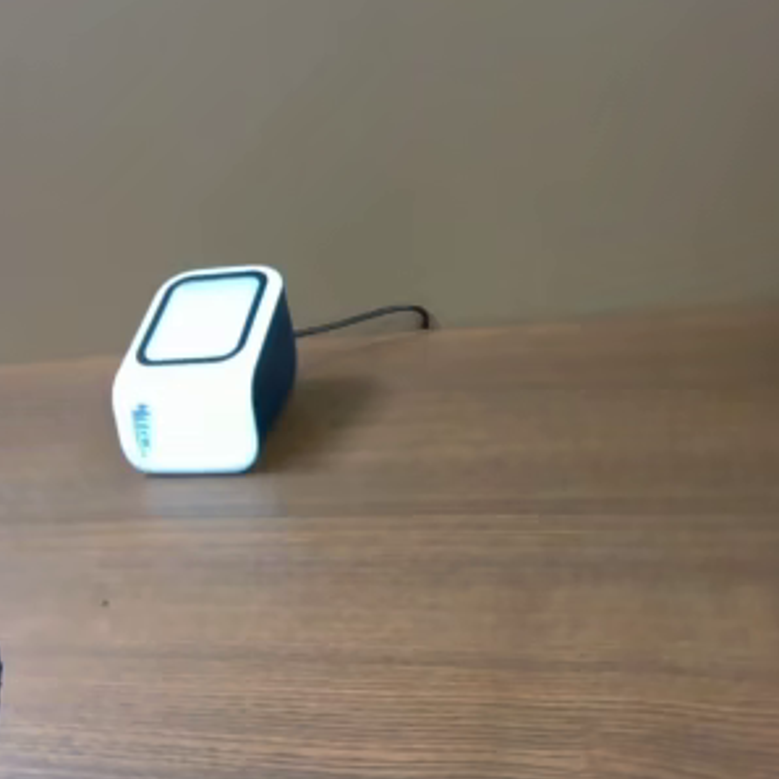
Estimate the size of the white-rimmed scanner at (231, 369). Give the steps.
True size ≈ 10.4 cm
Endpoints: (121, 369), (294, 369)
Apparent size = 294 − 121 = 173 px
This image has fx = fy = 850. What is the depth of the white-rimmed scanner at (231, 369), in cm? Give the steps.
Distance = focal length × true size / apparent size = 850 × 10.4 / 173 = 51.1 cm
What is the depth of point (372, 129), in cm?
58.0
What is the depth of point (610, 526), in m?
0.401
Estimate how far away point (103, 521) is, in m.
0.473
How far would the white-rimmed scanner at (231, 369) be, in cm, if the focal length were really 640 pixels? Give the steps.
Distance = focal length × true size / apparent size = 640 × 10.4 / 173 = 38.5 cm
